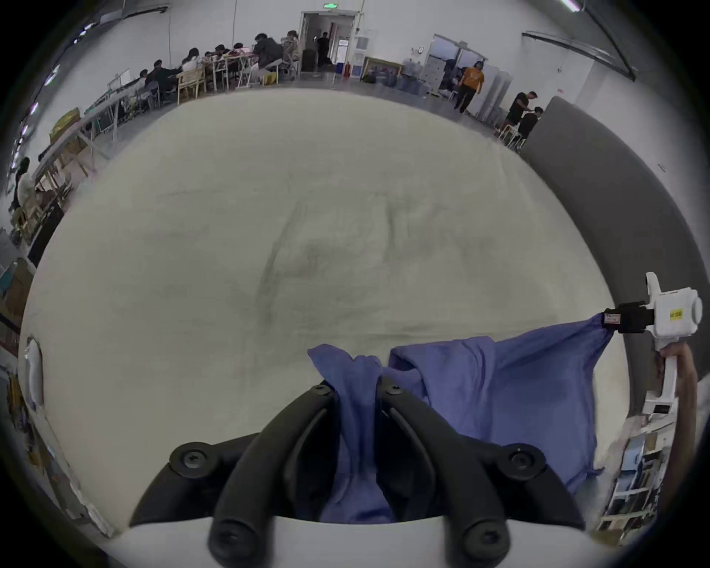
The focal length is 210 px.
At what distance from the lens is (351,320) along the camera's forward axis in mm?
218

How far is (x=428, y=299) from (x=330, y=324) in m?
0.120

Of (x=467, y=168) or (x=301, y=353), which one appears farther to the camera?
(x=467, y=168)

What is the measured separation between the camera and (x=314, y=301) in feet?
0.722

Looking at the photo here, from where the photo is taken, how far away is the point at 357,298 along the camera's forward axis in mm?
231

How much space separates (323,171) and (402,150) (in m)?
0.236

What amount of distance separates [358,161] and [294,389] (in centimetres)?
40.0

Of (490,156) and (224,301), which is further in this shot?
(490,156)

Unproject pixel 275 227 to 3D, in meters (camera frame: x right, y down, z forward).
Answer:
(-0.105, -0.074, 0.257)

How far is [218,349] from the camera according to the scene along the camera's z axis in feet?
0.578

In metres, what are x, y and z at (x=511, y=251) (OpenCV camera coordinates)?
(0.300, -0.064, 0.331)

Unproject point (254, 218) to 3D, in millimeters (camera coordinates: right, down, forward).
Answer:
(-138, -91, 260)

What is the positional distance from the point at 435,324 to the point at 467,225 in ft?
0.697

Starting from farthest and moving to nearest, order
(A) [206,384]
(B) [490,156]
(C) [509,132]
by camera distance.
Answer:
(C) [509,132], (B) [490,156], (A) [206,384]

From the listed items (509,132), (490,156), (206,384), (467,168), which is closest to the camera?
(206,384)

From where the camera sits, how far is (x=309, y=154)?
1.179 ft

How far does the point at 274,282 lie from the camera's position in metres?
0.222

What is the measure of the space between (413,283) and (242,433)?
25.0 cm

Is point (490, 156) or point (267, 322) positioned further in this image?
point (490, 156)

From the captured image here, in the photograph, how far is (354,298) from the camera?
0.230 m

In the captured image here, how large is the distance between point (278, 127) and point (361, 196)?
14.10 inches

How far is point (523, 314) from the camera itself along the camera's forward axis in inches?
10.41

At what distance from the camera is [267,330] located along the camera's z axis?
7.73 inches
